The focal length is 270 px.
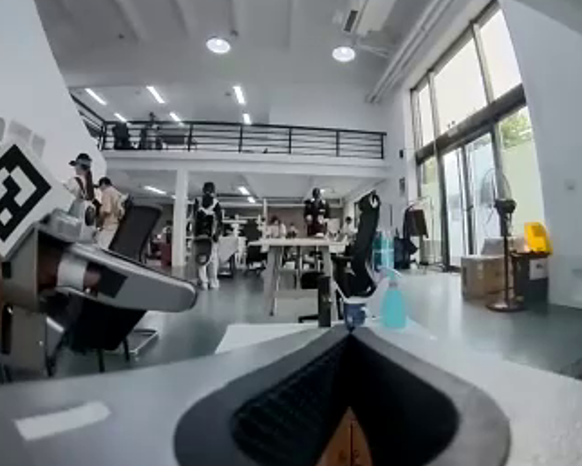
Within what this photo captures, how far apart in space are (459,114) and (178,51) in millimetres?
7423

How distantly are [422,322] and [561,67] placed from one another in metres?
3.003

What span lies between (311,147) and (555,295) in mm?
6050

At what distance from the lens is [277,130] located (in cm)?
685.5

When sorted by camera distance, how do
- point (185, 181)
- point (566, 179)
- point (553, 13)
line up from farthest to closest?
point (185, 181) > point (566, 179) > point (553, 13)

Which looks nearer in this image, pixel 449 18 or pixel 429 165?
pixel 449 18

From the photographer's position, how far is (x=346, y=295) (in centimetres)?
186.7

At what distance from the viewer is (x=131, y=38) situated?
648.0cm

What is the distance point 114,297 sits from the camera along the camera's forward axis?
0.186 m

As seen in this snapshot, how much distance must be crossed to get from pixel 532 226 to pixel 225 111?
336.18 inches

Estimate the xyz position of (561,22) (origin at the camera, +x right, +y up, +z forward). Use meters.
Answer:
(1.933, 1.551, 1.037)

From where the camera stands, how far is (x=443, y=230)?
467.7 cm

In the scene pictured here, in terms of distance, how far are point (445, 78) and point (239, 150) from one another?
16.654 feet

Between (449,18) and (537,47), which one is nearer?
(537,47)

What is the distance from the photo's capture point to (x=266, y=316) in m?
2.649

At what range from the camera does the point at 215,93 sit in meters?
7.667

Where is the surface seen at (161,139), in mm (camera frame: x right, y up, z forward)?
(-3529, 2385, 6993)

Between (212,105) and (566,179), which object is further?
(212,105)

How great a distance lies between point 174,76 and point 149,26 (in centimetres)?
156.4

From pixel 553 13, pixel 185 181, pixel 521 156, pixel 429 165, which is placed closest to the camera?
pixel 553 13

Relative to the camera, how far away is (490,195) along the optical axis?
10.867 ft

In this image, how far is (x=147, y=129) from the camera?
703.2 cm

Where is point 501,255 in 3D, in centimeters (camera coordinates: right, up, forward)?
(246.3, -33.5, 265.5)
